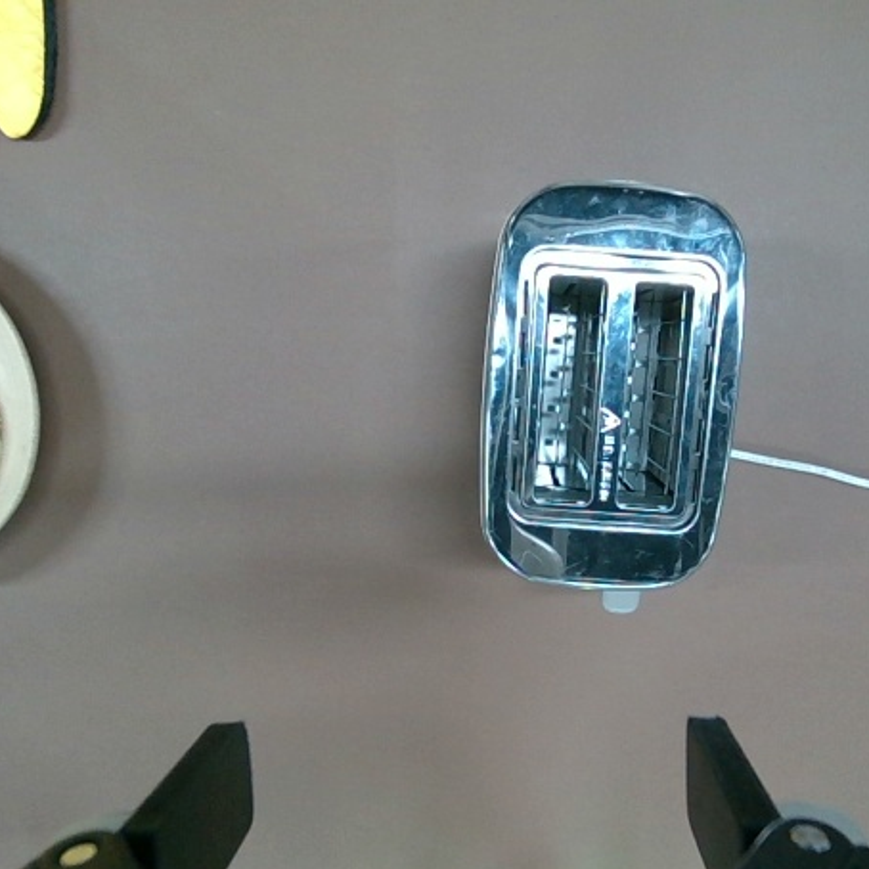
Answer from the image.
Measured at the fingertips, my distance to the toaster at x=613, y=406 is 12.3 inches.
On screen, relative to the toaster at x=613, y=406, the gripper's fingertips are lower.
